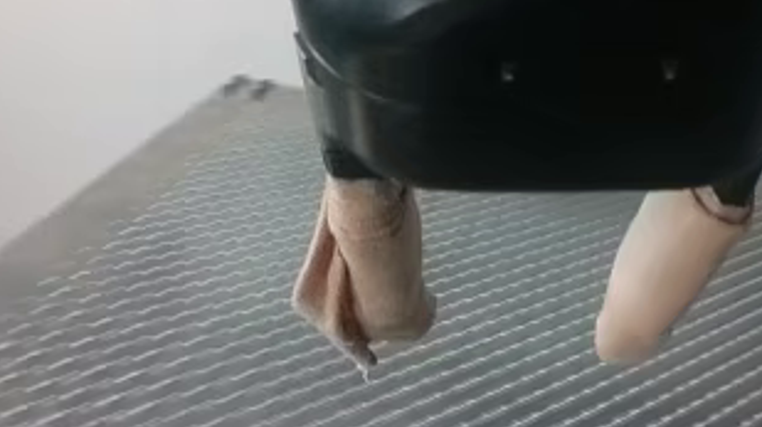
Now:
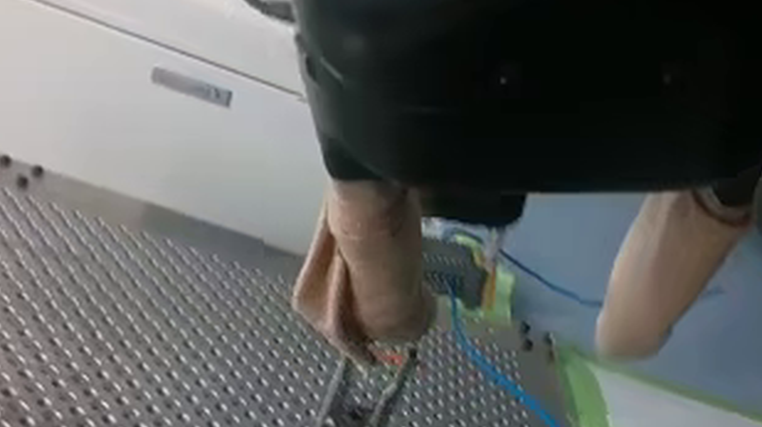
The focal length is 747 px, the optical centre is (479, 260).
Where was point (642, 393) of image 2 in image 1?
out of view
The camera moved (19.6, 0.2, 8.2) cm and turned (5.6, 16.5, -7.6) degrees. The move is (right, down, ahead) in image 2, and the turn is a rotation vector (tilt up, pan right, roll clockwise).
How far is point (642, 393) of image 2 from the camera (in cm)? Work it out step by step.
Same point in image 1: out of view, so can't triangulate
Estimated depth ≈ 78.0 cm
